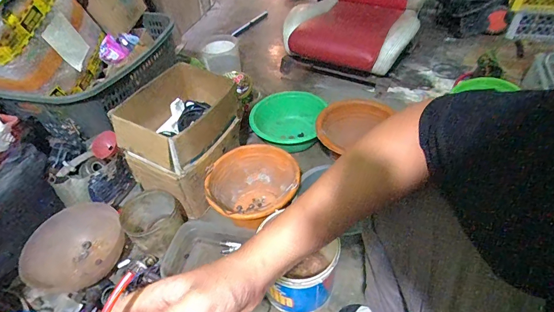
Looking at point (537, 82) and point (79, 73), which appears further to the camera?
point (537, 82)

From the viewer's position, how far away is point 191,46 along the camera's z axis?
1.75 meters

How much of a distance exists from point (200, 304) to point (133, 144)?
639 mm

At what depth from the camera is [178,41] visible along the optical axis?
1.71 m

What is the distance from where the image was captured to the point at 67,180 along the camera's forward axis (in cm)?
88.0

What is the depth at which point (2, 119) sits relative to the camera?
889mm

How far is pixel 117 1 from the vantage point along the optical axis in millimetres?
1081

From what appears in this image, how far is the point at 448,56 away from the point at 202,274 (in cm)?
153.8

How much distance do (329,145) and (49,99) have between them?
76.5 centimetres

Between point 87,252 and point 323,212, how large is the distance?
853 millimetres

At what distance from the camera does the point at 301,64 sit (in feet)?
4.59

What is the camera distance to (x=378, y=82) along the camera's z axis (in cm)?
133.2

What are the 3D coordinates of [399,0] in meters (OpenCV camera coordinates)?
(0.538, -0.684, 1.468)

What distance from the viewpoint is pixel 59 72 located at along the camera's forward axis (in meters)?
0.92

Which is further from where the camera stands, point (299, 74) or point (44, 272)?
point (299, 74)

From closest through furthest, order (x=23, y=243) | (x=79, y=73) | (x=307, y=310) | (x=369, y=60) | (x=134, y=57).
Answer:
1. (x=307, y=310)
2. (x=23, y=243)
3. (x=79, y=73)
4. (x=134, y=57)
5. (x=369, y=60)

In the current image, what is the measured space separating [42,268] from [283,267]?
84.4 cm

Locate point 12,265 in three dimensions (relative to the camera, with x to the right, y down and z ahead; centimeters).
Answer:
(-67.0, 27.6, 84.7)

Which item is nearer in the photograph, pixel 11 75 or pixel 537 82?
pixel 11 75

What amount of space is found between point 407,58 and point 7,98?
1377 millimetres

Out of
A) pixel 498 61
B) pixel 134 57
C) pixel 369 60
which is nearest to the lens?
pixel 134 57

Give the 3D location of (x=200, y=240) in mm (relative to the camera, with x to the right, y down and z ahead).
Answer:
(-215, 237, 934)

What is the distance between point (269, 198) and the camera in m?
1.05
